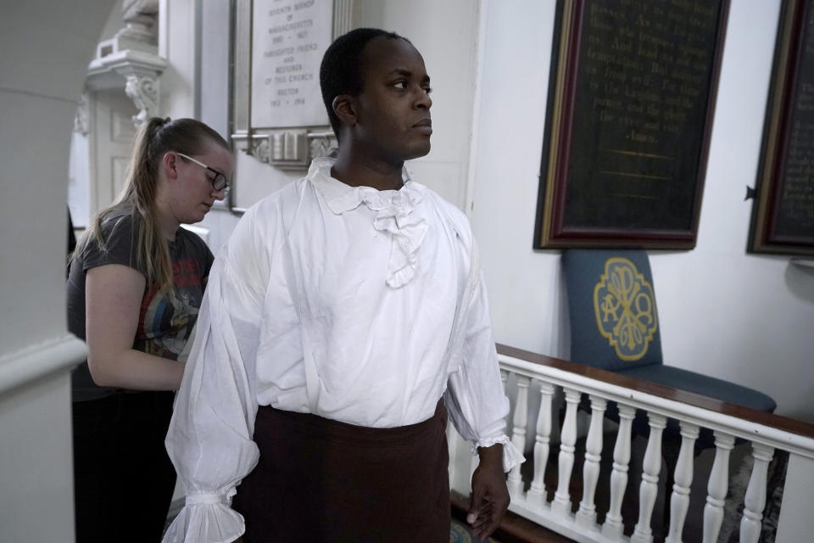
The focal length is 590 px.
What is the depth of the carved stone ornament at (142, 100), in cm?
328.1
